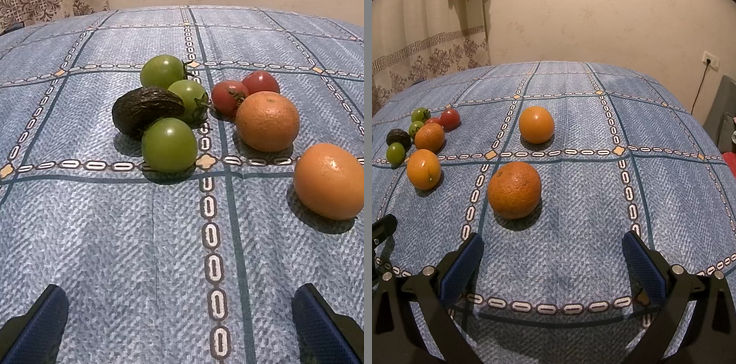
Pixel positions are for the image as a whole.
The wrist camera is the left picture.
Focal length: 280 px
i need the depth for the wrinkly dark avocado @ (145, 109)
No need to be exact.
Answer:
Looks like 15 cm.
